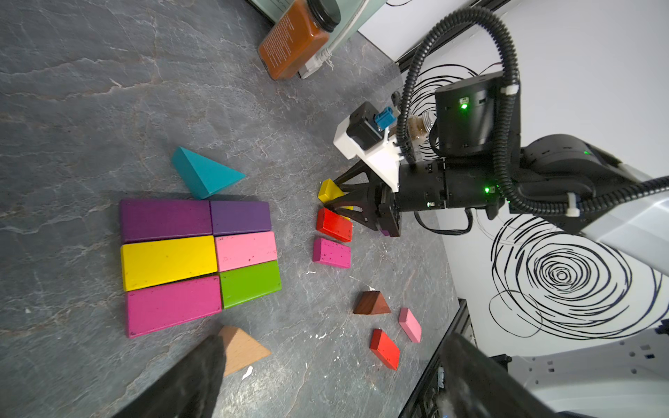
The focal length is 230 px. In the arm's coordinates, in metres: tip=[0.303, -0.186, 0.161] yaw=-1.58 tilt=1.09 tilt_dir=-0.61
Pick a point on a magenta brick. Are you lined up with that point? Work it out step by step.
Magenta brick: at (331, 253)
Where the gripper would land if it went straight down: (194, 323)
Error right in the picture ~ 0.147 m
Error up in the picture ~ 0.073 m
Picture right, in the arm's axes = (cos(yaw), sin(yaw)) = (cos(-1.58), sin(-1.58)) = (-0.009, -1.000)
Picture up, in the arm's axes = (-sin(yaw), cos(yaw)) = (1.000, -0.009)
Move = error right * picture right + error up * picture up = 0.147 * (-0.009, -1.000) + 0.073 * (1.000, -0.009) = (0.072, -0.148) m
Target = tip + move = (0.303, -0.186) + (0.072, -0.148) = (0.375, -0.334) m
Distance to move = sqrt(0.072**2 + (-0.148)**2) = 0.165 m
Lined up (within 0.02 m)? 0.165 >= 0.02, so no
